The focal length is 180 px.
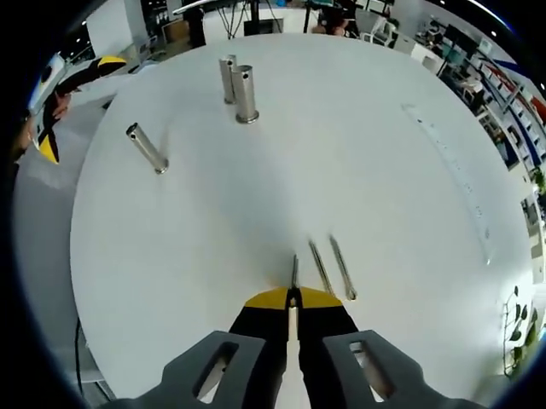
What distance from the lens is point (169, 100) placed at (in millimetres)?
202

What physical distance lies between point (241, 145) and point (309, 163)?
0.068 m

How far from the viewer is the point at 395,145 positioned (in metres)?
0.185

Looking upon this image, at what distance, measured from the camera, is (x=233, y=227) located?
0.453ft

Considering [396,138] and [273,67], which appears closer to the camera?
[396,138]

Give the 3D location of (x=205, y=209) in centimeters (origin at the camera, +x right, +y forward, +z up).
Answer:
(-6.6, 14.2, -0.1)

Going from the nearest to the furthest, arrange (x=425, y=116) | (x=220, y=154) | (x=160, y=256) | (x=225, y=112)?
(x=160, y=256)
(x=220, y=154)
(x=225, y=112)
(x=425, y=116)

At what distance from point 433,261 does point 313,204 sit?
5.71 inches

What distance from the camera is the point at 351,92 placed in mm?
222

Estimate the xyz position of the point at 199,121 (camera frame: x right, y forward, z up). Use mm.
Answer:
(-101, 181, 103)

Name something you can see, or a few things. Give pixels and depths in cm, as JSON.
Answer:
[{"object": "cotter pin", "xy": [294, 271], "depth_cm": 12.8}]

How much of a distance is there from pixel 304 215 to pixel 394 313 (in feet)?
0.399

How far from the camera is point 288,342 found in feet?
0.352

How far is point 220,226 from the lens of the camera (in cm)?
13.7

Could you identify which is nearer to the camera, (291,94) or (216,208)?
(216,208)

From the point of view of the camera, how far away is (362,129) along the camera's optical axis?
0.189 meters

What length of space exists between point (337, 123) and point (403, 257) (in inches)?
6.37

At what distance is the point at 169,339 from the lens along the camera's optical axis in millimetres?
97
